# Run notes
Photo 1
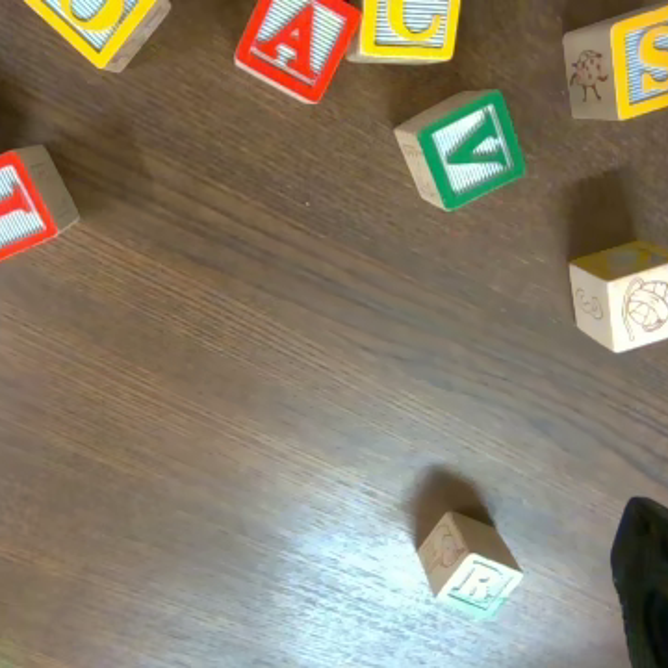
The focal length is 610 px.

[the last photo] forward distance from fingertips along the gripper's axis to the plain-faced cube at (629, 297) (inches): 5.3
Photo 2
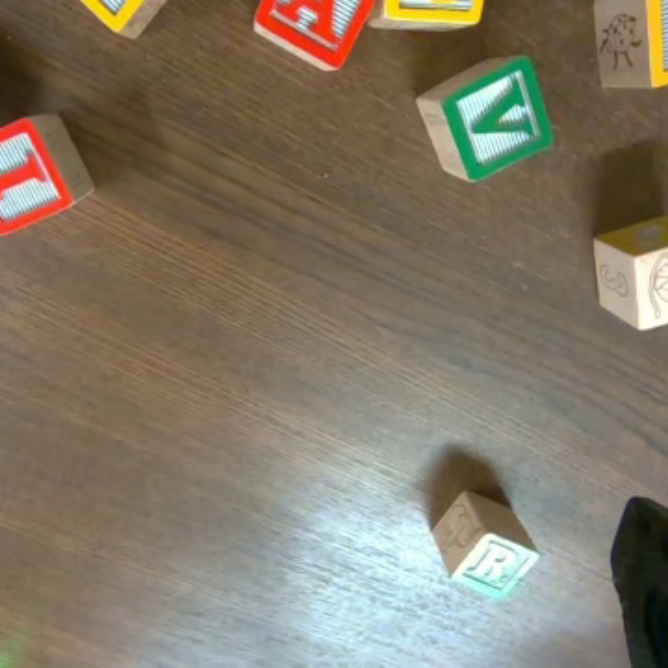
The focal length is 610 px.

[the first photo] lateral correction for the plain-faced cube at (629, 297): right
